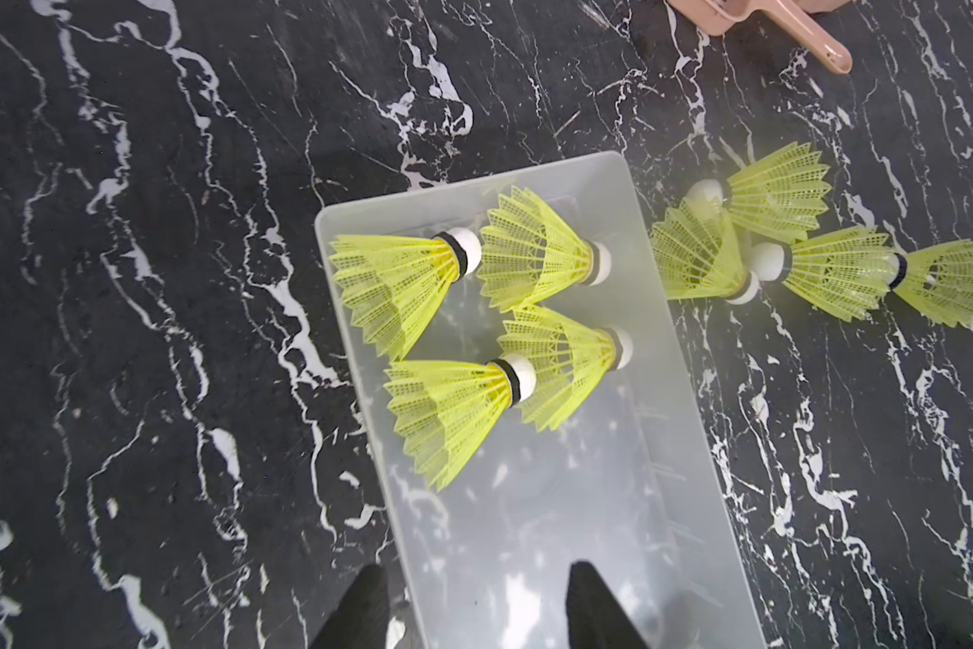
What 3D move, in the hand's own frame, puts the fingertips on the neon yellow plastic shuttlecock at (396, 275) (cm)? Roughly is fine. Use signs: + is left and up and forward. (4, 1, 14)
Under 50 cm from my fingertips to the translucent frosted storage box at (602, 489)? Yes
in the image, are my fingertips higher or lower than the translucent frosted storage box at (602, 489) Lower
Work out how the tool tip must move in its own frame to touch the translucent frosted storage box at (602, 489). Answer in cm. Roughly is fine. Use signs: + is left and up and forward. (-8, -13, 15)
